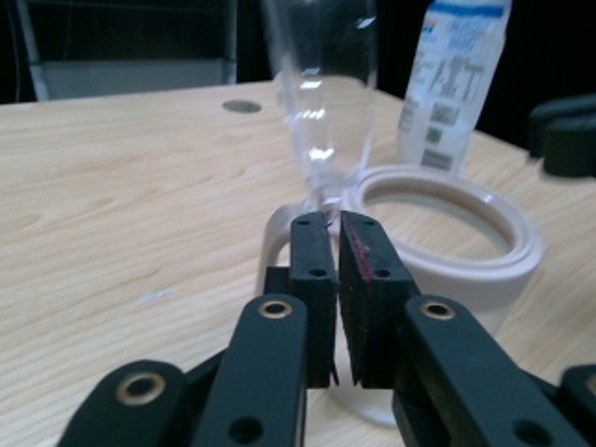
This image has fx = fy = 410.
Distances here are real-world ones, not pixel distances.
Measure the spot at pixel [121, 34] to the spot at pixel [580, 352], straight line.
=> 1680 millimeters.
Would you say the spot at pixel [580, 352] or the spot at pixel [550, 270] is farther from the camera?
=> The spot at pixel [550, 270].
Work out how far the spot at pixel [123, 159] is from the spot at pixel [550, 270].
=> 358 millimeters.
Of the spot at pixel [559, 308] and the spot at pixel [123, 159], is the latter farther from the camera?
=> Yep.
what is distance of the spot at pixel [121, 34] to the camera
=> 1481 millimeters.
I want to know how far the spot at pixel [440, 121] is from the camera.
=> 325 millimeters.
Depth reading at the spot at pixel [151, 328]?
=> 211 millimeters.
